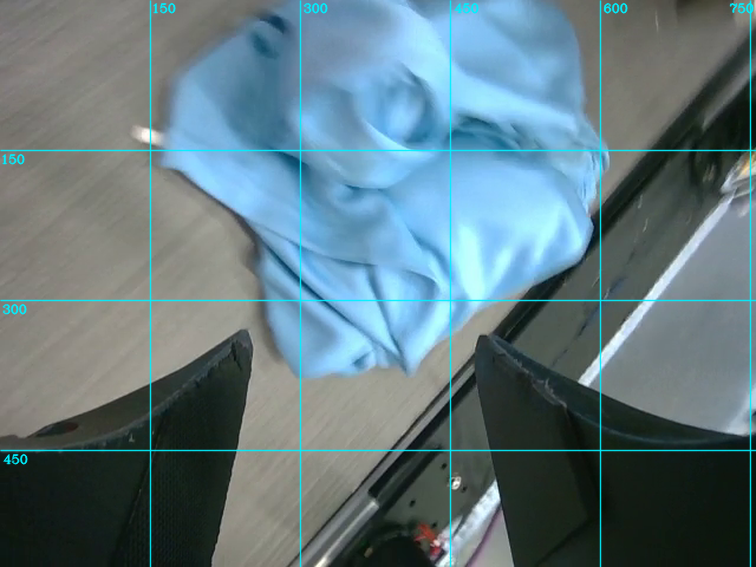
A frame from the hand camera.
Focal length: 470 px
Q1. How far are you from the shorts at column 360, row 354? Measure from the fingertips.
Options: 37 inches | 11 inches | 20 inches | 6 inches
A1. 6 inches

